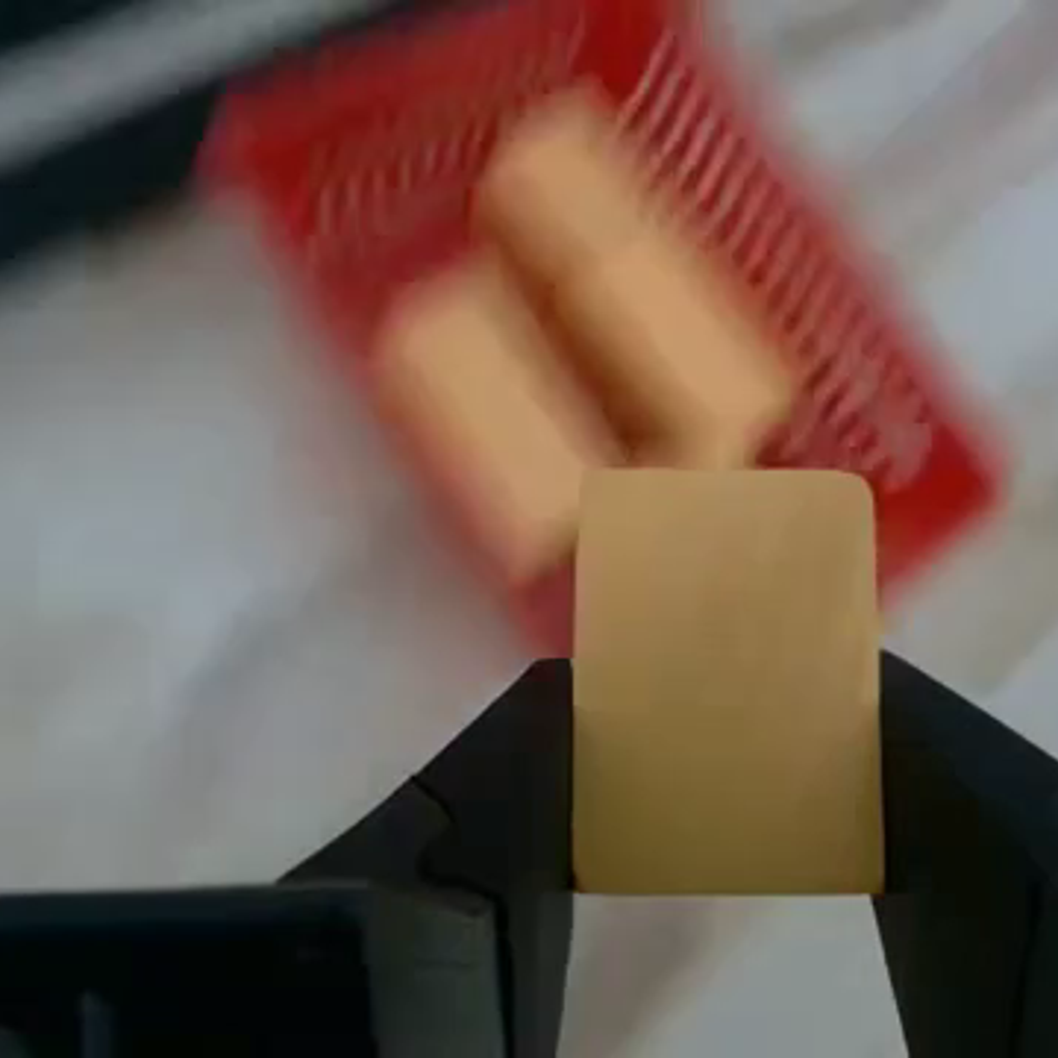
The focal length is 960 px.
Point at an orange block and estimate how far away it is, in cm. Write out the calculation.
Location: (727, 683)
Edges: (723, 470), (729, 893)
Apparent size = √((729 - 723)² + (893 - 470)²) = 423 px
Real size ≈ 4.1 cm
Distance = focal length × real size / apparent size = 960 × 4.1 / 423 = 9.3 cm
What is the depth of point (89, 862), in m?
0.197
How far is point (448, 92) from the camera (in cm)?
21.5
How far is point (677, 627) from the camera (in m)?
0.094
